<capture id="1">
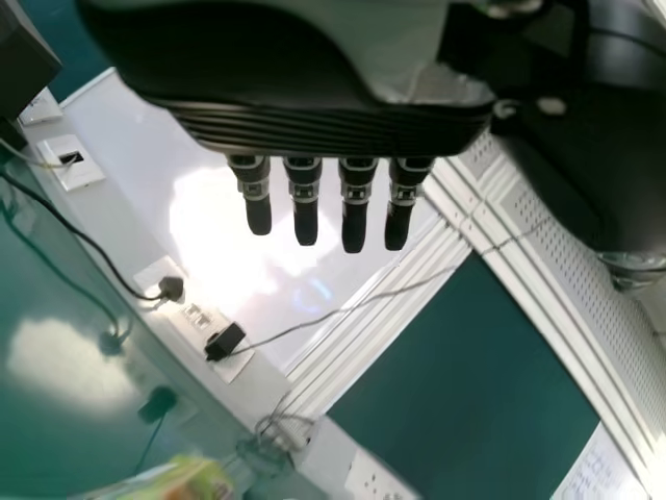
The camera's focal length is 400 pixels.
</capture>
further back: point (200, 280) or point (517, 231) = Point (517, 231).
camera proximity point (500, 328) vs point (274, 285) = Point (274, 285).
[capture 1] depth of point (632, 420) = 85.0 cm.
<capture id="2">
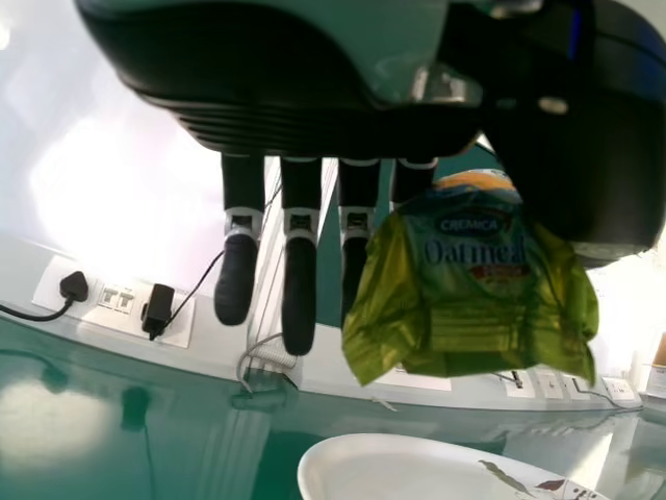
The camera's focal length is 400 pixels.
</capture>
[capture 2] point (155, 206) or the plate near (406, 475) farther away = Point (155, 206).
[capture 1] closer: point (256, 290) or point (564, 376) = Point (256, 290).
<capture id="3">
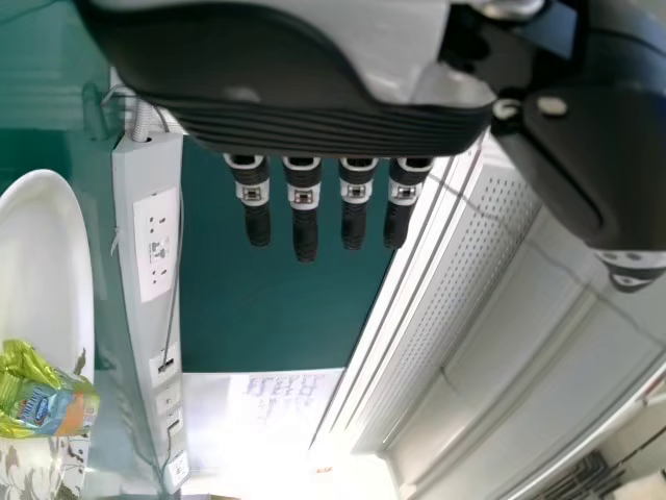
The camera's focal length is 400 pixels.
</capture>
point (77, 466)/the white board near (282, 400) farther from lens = The white board near (282, 400).
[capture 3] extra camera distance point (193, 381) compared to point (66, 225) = 60.8 cm.
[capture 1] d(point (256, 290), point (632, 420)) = 103.7 cm.
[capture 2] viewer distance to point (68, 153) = 46.2 cm.
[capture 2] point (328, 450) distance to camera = 28.4 cm.
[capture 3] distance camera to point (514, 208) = 83.6 cm.
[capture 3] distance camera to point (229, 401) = 97.8 cm.
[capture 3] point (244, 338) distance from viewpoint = 83.6 cm.
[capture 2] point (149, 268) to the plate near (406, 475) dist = 40.2 cm.
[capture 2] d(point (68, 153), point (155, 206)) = 14.8 cm.
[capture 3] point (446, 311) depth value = 100.1 cm.
